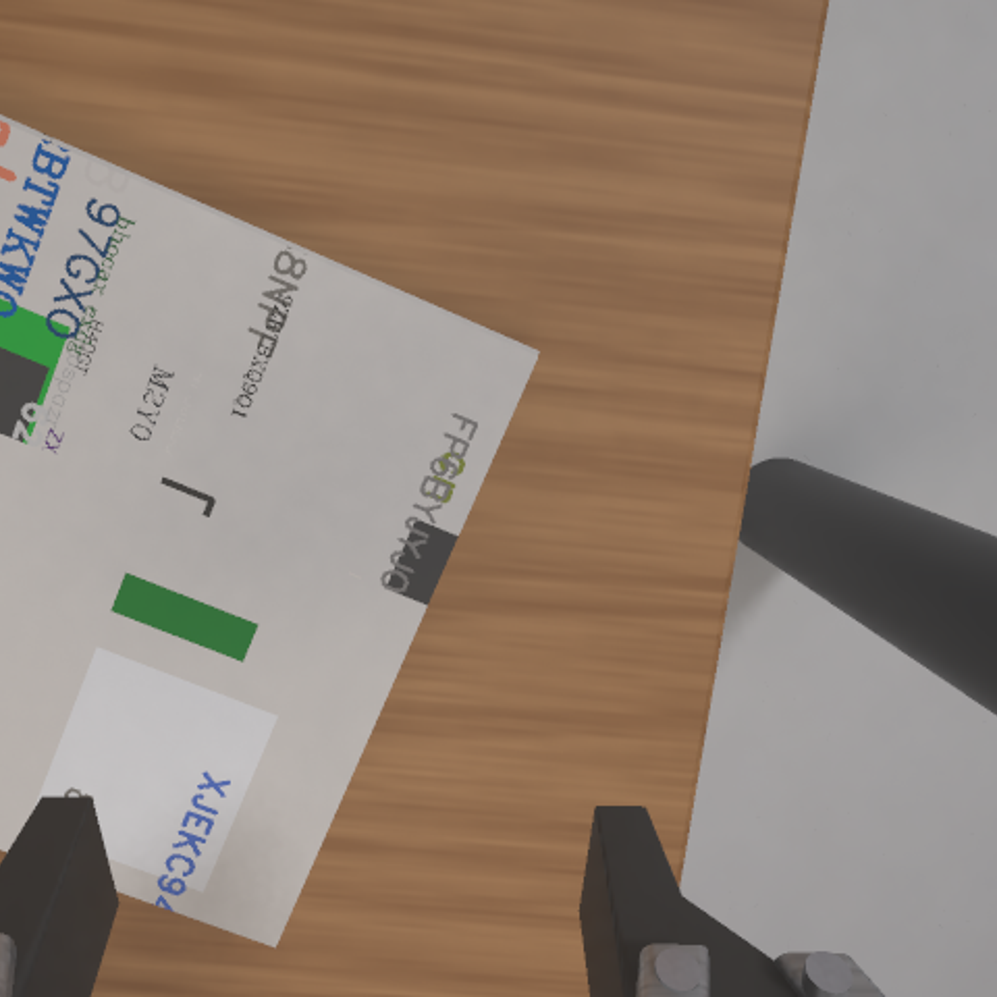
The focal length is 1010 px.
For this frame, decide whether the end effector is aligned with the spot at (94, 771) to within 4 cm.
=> No
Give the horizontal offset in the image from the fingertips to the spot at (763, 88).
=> 7.6 cm to the right, approximately.
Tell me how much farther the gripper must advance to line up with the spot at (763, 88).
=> Something like 13.2 cm.
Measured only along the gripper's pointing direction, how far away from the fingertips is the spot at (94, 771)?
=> About 5.9 cm along the axis.
